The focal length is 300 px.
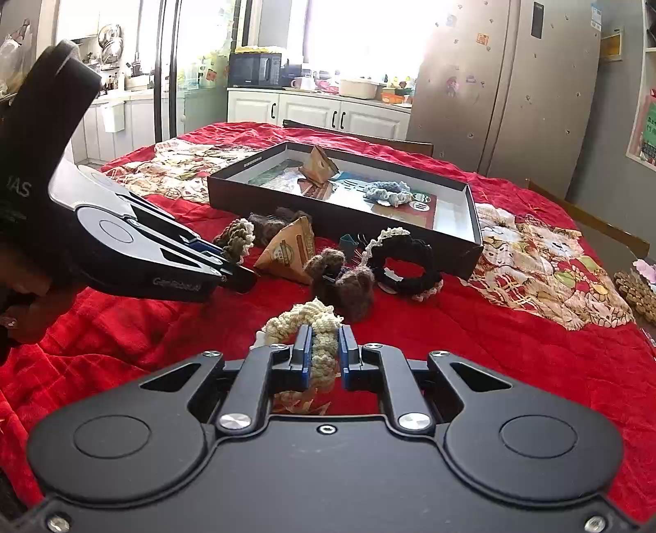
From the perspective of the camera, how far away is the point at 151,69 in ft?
8.33

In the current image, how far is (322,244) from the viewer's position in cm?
31.7

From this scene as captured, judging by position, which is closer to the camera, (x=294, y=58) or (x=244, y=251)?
(x=244, y=251)

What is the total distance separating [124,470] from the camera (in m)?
0.03

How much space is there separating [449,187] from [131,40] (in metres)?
4.10

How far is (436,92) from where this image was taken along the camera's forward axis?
123.3cm

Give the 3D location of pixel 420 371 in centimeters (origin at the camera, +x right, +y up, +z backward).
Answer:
(2.9, -3.4, -8.5)

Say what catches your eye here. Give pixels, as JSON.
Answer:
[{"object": "cream scrunchie", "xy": [305, 317]}]

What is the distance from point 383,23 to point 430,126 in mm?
1179

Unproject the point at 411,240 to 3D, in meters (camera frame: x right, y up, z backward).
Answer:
(0.072, 0.015, -0.252)

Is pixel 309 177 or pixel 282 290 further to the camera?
pixel 309 177

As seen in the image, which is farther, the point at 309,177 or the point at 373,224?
the point at 309,177

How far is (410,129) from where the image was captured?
4.521 ft

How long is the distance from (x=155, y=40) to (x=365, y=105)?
4.686 ft

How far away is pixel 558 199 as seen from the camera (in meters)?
0.67

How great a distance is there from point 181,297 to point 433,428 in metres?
0.13

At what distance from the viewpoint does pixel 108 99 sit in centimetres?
217.7

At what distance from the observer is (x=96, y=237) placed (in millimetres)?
94
